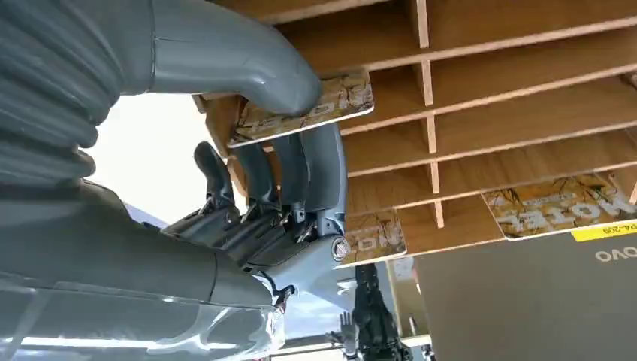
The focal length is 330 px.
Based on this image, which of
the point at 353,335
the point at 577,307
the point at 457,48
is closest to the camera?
the point at 457,48

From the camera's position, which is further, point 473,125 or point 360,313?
point 360,313

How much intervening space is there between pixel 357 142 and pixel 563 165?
4.15 inches

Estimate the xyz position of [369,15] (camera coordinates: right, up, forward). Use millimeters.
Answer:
(24, 78, 151)

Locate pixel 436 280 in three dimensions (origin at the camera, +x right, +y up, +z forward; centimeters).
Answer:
(10.9, -9.1, 30.0)

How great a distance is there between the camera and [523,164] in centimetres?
17.1

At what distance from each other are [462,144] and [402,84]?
0.137 feet

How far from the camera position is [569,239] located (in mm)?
286

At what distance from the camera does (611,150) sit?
162 mm

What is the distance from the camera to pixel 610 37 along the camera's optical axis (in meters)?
0.143

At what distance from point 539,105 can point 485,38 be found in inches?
2.22

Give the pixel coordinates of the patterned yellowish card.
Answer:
[342, 98]

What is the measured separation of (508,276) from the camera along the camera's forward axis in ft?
0.925

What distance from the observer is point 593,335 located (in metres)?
0.236

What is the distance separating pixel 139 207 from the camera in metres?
0.381

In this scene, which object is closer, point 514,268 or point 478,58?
point 478,58

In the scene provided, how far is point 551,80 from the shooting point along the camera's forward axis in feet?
0.461

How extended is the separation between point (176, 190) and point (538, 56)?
34.4 centimetres
